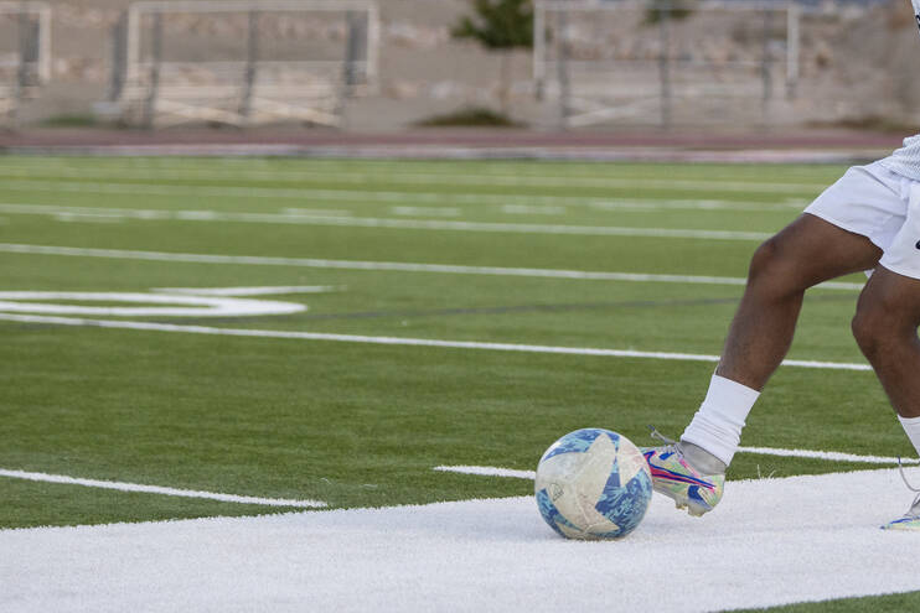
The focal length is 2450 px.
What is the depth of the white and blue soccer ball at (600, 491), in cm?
635.9
